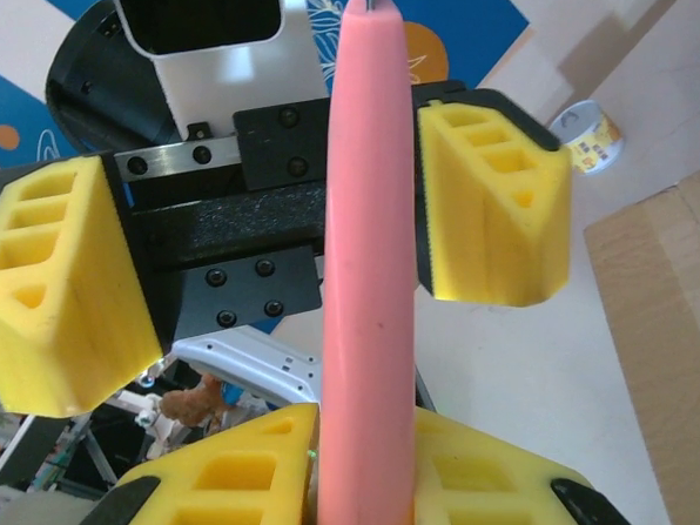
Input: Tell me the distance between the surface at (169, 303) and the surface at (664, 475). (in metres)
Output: 0.237 meters
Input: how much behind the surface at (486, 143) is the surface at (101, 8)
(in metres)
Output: 0.073 meters
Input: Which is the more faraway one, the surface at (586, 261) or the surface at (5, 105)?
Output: The surface at (5, 105)
